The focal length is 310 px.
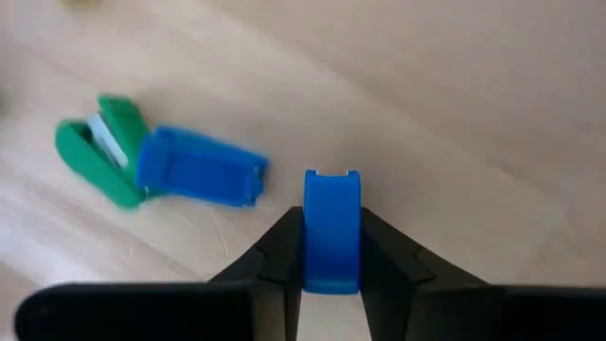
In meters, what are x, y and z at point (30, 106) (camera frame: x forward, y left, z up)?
(0.124, 0.111, 0.026)

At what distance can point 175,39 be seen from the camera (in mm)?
112

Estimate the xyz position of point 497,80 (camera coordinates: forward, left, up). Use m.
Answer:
(0.098, -0.063, 0.029)

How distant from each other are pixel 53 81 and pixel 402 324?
150 mm

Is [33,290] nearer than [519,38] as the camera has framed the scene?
No

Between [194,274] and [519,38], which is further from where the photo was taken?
[194,274]

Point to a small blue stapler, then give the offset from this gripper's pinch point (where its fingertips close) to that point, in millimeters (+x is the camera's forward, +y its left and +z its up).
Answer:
(330,232), offset (-20, 2, 1)

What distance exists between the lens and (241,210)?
0.118m

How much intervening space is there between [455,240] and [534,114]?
0.156ft

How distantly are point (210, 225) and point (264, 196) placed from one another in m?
0.025

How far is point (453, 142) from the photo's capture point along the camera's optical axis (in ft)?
0.336

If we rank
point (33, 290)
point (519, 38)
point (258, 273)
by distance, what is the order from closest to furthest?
point (258, 273), point (519, 38), point (33, 290)

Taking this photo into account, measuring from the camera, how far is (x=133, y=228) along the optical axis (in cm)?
12.6

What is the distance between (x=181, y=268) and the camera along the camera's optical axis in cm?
12.5

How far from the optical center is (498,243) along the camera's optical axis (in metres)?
0.099

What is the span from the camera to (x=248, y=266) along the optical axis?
6.5 centimetres

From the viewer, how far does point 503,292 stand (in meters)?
0.036

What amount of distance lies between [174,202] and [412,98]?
0.318 feet
